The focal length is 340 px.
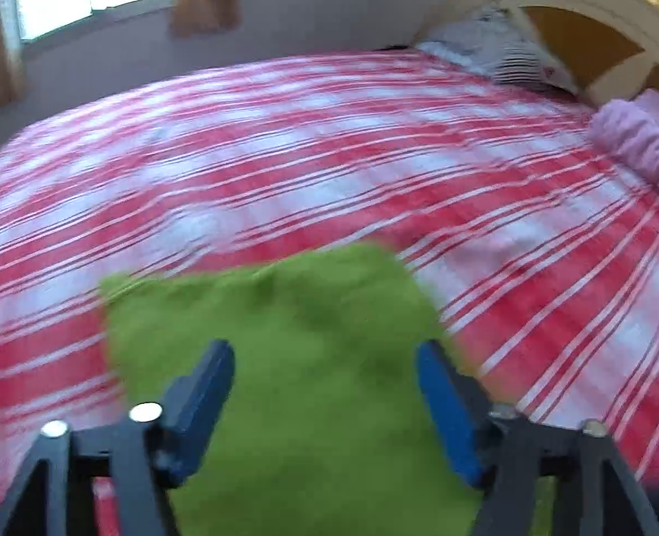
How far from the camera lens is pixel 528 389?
0.701ft

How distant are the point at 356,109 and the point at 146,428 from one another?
0.667 m

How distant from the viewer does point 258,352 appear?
0.224m

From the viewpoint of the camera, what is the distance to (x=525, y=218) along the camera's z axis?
36.4 cm

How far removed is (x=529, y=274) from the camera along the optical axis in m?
0.299

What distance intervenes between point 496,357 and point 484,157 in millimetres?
363

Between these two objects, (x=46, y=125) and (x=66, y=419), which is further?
(x=46, y=125)

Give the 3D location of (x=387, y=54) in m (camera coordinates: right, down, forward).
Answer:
(0.246, -0.880, 1.188)

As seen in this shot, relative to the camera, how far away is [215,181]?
0.411 metres

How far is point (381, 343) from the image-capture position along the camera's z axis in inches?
9.16

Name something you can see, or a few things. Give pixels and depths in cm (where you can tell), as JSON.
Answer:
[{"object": "curved headboard", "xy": [608, 25]}, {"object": "green garment", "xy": [288, 378], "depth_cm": 21.2}]

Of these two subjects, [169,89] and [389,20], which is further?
[389,20]

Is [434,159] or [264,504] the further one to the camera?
[434,159]

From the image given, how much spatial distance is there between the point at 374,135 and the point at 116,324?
0.458 meters

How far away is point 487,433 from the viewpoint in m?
0.071

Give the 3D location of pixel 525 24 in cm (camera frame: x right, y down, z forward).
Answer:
(81.1, -98.3, 94.1)

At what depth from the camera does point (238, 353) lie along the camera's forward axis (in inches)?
8.71

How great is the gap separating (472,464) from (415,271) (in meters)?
0.244
